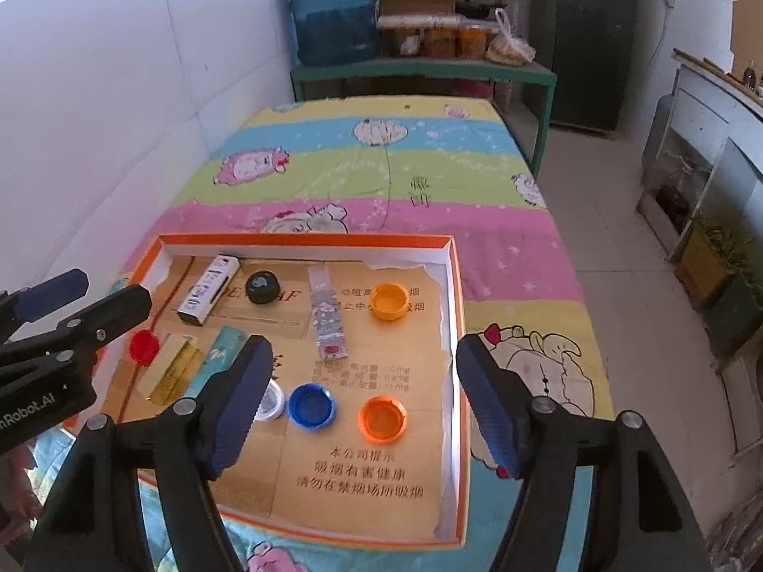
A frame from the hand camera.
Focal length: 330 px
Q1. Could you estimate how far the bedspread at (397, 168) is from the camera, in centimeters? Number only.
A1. 40.9

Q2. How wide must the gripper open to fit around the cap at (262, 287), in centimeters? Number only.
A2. 3.0

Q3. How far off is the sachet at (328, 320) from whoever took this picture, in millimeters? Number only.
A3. 226

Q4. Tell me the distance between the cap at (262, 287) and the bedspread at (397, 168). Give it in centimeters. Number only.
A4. 23.6

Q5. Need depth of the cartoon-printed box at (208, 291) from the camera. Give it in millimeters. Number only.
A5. 263

